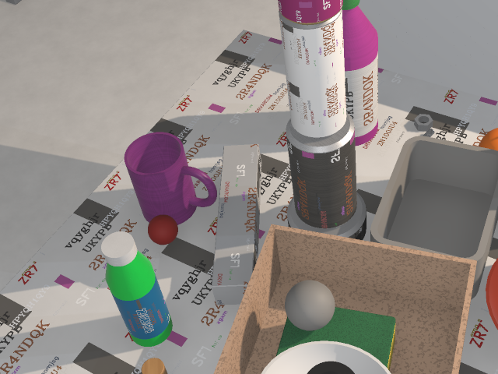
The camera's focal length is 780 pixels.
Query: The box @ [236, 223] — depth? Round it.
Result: 33 inches
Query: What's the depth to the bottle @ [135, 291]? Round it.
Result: 28 inches
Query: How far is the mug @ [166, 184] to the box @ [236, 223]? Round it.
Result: 3 inches
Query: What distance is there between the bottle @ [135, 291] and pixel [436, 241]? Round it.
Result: 13 inches
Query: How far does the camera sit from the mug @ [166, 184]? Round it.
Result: 33 inches
